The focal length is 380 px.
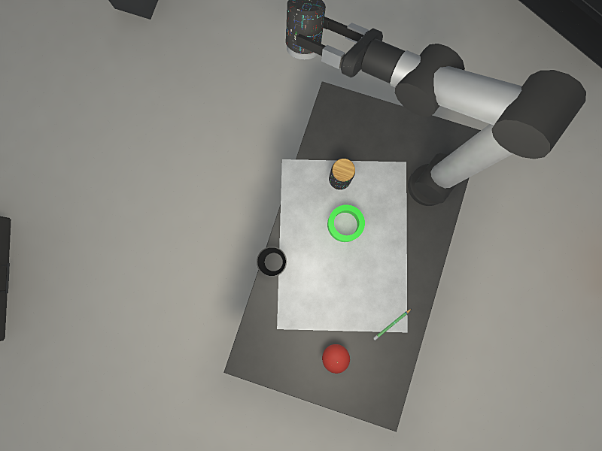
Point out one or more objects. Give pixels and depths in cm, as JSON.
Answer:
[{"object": "jar", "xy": [342, 174], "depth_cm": 109.0}, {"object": "pencil", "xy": [391, 325], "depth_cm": 115.6}]

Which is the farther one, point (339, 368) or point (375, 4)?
point (375, 4)

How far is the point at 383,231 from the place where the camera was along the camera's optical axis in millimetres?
1196

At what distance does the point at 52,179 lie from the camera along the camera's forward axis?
1.850m

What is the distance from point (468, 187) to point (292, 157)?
0.854 metres

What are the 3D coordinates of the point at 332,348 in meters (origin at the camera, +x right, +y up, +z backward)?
(0.092, -0.353, -1.103)

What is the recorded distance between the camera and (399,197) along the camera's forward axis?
1207 millimetres

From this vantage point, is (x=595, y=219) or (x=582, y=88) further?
(x=595, y=219)

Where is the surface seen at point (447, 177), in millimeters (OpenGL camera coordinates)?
(374, 122, -981)

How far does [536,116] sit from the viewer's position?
59.8 cm

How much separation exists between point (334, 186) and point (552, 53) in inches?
60.60

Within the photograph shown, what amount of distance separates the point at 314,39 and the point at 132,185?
1.309 meters

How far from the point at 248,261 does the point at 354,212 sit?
0.792 metres

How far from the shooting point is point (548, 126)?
1.954 ft

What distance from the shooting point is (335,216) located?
115.4 cm

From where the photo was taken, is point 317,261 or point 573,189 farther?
point 573,189

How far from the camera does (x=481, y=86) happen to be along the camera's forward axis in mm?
686

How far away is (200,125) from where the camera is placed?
6.149ft
